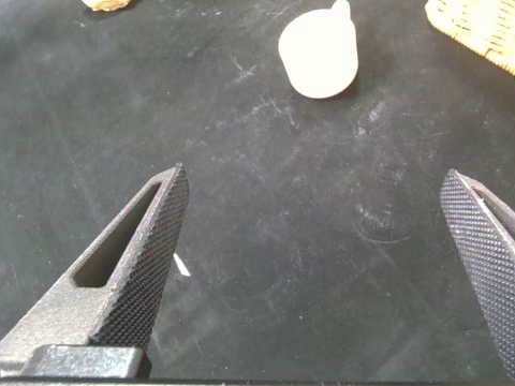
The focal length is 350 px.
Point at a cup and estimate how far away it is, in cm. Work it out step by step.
Position in the image: (319, 56)
Edge pixels: (285, 67), (356, 40)
Span in pixels = sqrt((356 - 285)^2 + (67 - 40)^2) = 76 px
Actual span: about 5.4 cm
Depth = focal length * actual span / span in pixels = 350 * 5.4 / 76 = 24.9 cm
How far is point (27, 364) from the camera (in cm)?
6.5
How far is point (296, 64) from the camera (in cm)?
25.0
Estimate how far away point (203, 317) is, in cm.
23.8
